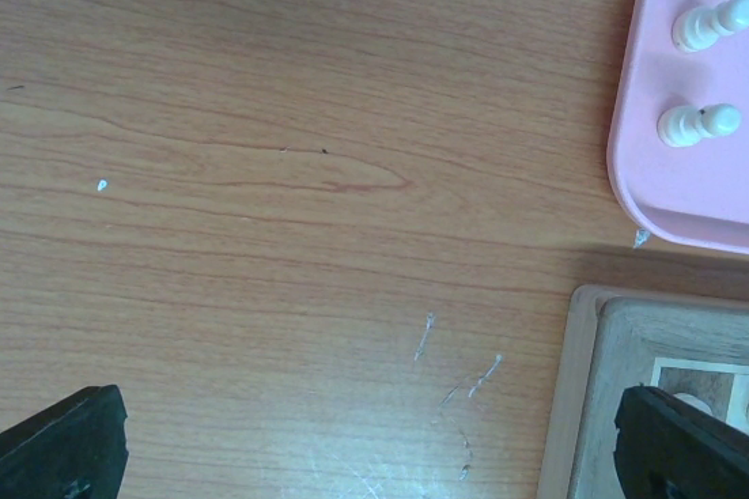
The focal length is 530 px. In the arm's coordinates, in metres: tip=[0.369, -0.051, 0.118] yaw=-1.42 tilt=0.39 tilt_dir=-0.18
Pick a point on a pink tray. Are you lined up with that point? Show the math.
Pink tray: at (730, 192)
Going straight down, the gripper lands at: (334, 301)
Offset right in the picture ≈ 0.159 m
Offset up in the picture ≈ 0.041 m
Picture right, in the arm's axes = (cos(yaw), sin(yaw)) = (cos(-1.42), sin(-1.42)) = (0.150, -0.989)
Picture up, in the arm's axes = (-sin(yaw), cos(yaw)) = (0.989, 0.150)
Move = offset right × picture right + offset up × picture up = 0.159 × (0.150, -0.989) + 0.041 × (0.989, 0.150) = (0.064, -0.151) m
New position = tip + move = (0.369, -0.051) + (0.064, -0.151) = (0.433, -0.202) m
Length of the move = √(0.064² + (-0.151)²) = 0.164 m
Lined up (within 0.02 m)? 0.164 ≥ 0.02, so no
